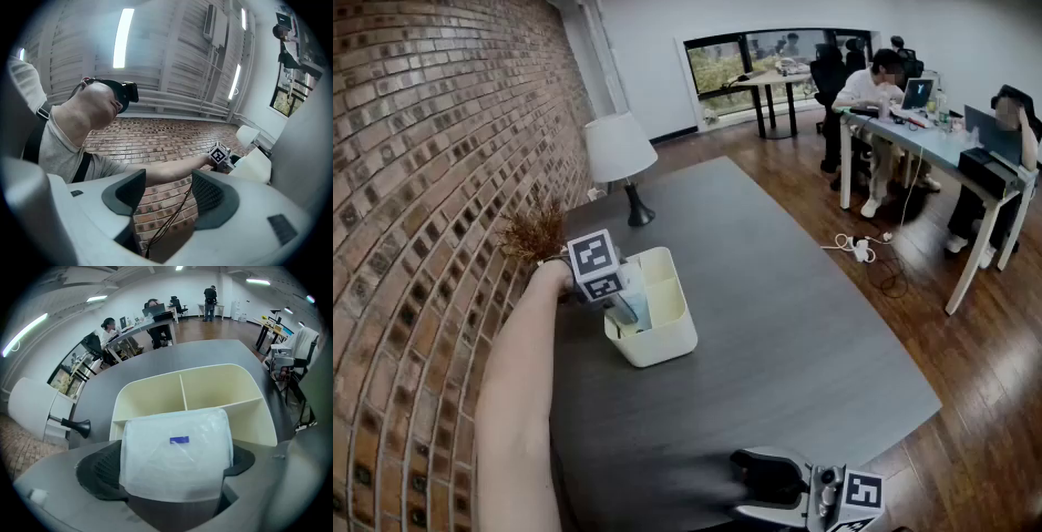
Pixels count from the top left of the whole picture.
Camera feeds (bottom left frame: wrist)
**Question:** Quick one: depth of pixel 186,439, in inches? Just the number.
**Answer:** 2.5

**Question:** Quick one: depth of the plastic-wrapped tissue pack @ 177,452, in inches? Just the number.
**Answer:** 2.3

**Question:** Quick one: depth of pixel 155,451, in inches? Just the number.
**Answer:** 2.5

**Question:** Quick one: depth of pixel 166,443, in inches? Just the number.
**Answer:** 2.6

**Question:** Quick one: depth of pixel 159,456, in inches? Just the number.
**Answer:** 2.4

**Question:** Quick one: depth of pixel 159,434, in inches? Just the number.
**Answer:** 2.7

